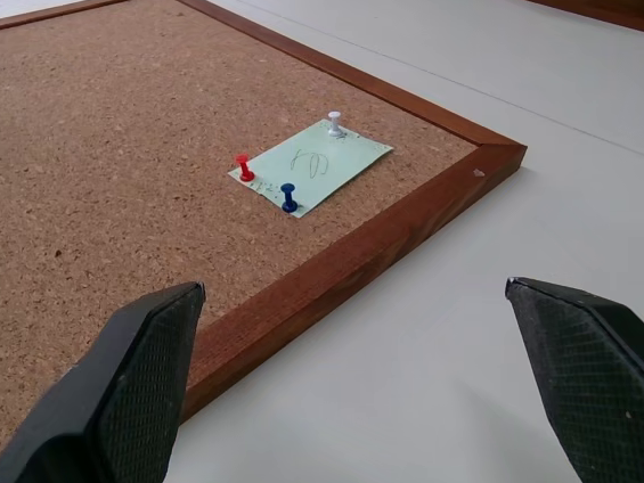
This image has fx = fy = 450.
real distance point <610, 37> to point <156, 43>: 422 mm.
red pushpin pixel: <244, 169>
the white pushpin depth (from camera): 252 mm.
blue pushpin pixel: <290, 198>
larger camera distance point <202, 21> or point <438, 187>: Point <202, 21>.
